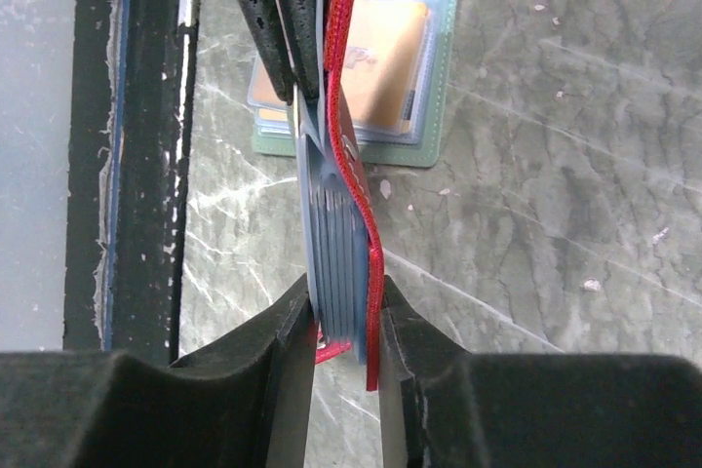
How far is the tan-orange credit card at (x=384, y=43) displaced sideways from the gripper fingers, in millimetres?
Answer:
right by 15 mm
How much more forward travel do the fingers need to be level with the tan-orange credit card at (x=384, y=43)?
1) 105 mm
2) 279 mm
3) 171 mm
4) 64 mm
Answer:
1
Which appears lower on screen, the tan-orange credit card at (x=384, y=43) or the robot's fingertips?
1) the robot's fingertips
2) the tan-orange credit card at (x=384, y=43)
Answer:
1
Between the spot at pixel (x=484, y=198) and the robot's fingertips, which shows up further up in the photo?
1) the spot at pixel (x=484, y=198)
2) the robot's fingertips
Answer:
1
